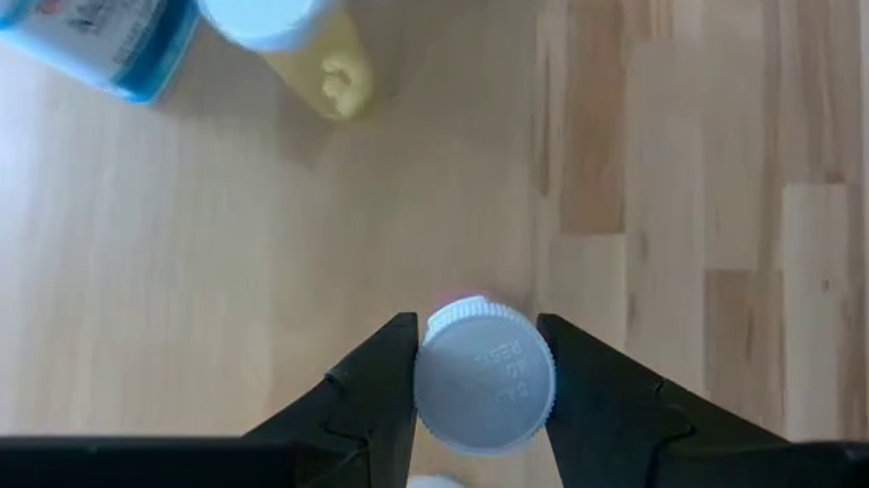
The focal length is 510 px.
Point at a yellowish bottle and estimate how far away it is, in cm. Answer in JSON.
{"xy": [270, 3], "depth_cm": 15.7}
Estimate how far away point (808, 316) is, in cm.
28.1
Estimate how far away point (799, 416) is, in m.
0.278
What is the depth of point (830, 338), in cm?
27.9
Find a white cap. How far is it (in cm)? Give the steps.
Pixel: (483, 363)
Opposite edges: (414, 376), (554, 376)
Size in the image = 554 − 414 = 140 px
True size ≈ 2.5 cm
Depth = focal length × true size ÷ size in the image = 510 × 2.5 ÷ 140 = 9.1 cm
